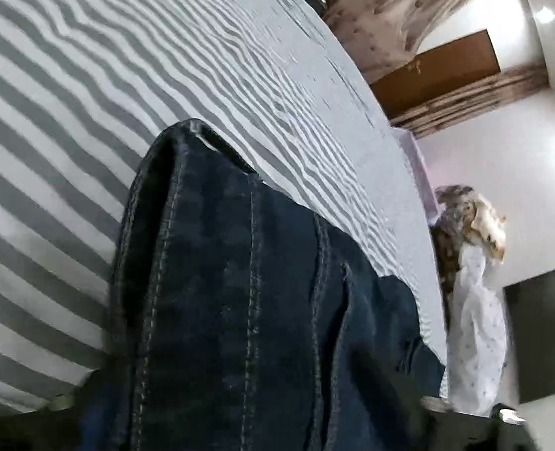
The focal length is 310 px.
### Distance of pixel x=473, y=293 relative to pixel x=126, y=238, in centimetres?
220.9 centimetres

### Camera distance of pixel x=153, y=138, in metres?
0.122 metres

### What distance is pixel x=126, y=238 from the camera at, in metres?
0.094 metres

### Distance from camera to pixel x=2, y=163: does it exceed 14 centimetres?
no

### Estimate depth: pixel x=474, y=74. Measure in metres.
2.924 metres

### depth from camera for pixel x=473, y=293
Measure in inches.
68.5 inches

